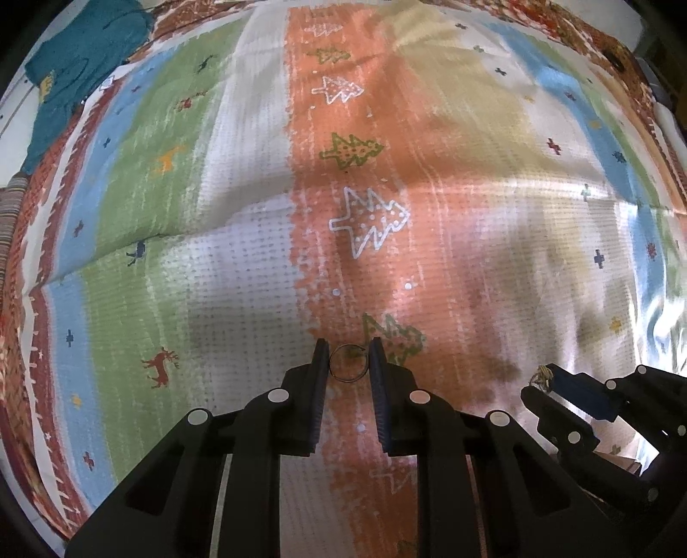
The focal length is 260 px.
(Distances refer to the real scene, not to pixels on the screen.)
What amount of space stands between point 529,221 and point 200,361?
223 mm

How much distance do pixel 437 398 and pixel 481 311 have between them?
81 millimetres

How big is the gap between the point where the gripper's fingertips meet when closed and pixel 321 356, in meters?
0.03

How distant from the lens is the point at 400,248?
0.462 ft

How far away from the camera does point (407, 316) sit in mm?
137

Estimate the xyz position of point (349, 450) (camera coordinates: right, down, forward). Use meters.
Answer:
(0.001, 0.086, 0.116)

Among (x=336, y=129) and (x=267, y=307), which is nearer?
(x=267, y=307)

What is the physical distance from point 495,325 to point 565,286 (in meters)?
0.07

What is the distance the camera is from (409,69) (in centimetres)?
18.1

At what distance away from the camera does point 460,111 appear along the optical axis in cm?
16.8

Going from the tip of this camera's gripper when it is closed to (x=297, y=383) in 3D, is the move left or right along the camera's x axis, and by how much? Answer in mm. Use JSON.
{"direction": "left", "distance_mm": 17}

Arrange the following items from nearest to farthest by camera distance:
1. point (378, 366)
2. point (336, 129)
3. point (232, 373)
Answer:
1. point (378, 366)
2. point (232, 373)
3. point (336, 129)

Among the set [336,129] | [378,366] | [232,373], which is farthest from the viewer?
[336,129]

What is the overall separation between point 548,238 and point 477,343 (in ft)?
0.31

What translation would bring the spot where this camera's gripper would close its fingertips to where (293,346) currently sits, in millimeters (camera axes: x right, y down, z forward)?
(-28, -2, 0)

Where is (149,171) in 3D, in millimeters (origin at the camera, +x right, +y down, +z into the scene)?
(-163, -92, 156)

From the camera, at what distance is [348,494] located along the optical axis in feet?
0.35

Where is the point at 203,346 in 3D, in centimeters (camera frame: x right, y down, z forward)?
(-8.0, 3.5, 12.8)

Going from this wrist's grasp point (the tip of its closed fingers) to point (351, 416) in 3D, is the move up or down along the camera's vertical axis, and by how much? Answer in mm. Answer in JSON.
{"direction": "down", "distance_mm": 33}

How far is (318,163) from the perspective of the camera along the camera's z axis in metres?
0.16

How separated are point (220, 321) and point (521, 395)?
174 millimetres

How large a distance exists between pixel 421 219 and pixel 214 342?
0.13 meters

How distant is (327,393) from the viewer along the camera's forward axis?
12.5 cm

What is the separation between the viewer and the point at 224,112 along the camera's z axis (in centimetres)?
16.8

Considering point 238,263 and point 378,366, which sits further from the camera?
point 238,263

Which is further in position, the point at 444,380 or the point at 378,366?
the point at 444,380

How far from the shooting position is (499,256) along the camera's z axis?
0.473ft
